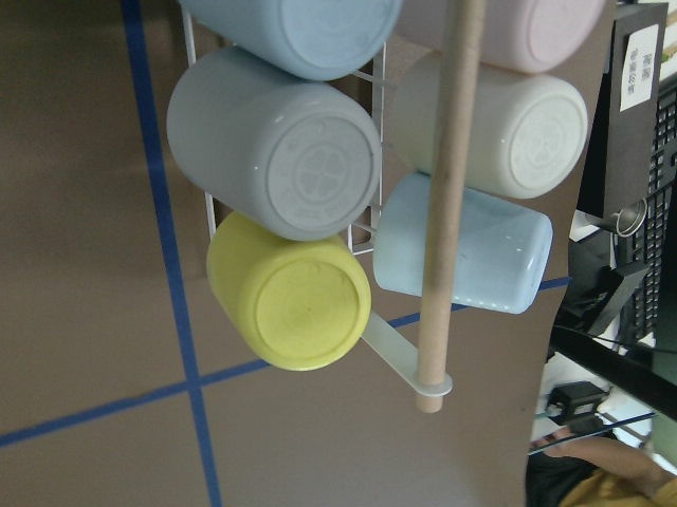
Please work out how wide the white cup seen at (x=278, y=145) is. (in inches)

Looks like 2.2 inches.

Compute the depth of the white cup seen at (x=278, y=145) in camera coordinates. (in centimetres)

Around 16.8 centimetres.

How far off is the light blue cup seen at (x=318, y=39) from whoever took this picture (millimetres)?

Close to 166 millimetres.

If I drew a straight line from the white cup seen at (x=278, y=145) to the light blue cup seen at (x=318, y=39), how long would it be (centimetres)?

Approximately 3.8 centimetres.

